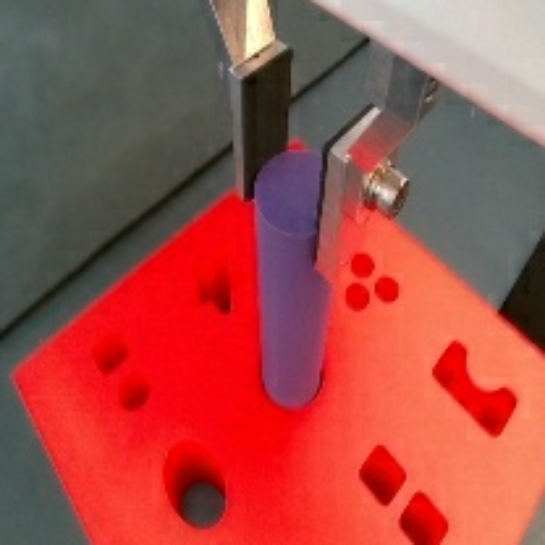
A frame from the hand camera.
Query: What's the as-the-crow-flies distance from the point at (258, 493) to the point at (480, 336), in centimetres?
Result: 14.6 centimetres.
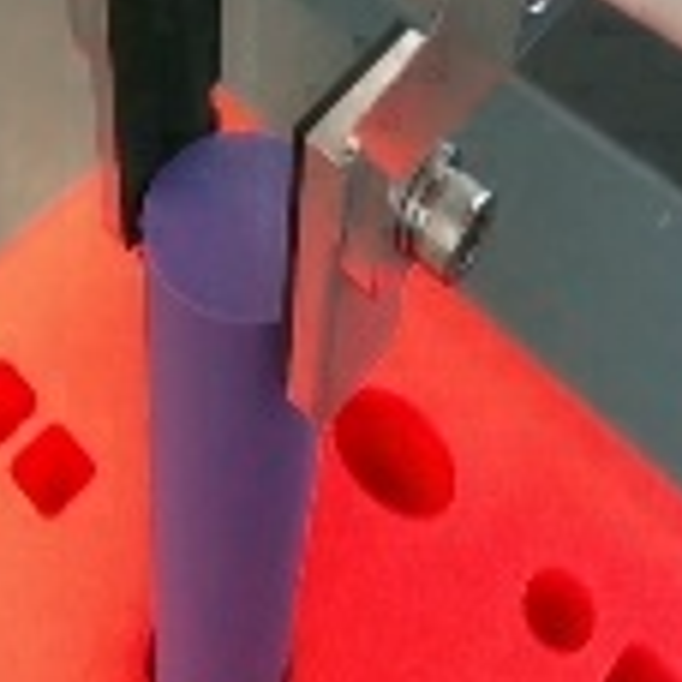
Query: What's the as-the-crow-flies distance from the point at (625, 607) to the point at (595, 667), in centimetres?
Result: 1.6 centimetres.
